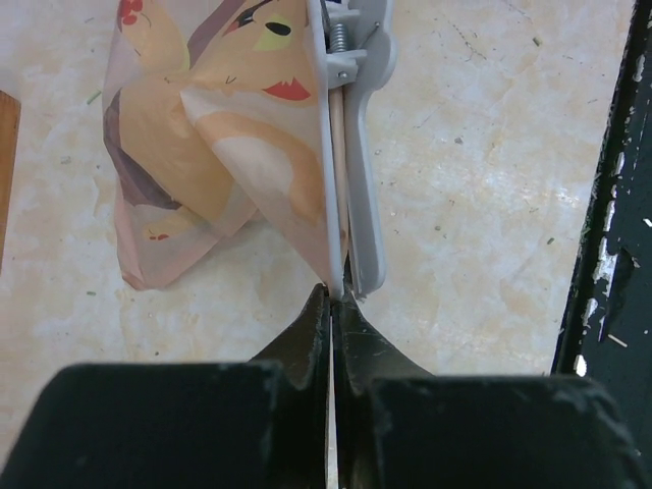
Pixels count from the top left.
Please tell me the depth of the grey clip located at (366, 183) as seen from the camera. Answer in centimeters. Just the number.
11.7
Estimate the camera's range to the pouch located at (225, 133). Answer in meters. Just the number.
0.148
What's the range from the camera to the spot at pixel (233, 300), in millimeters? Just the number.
250
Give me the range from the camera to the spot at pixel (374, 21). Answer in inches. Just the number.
4.6
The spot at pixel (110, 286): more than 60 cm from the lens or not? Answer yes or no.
No.
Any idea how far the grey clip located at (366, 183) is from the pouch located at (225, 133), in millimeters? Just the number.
63
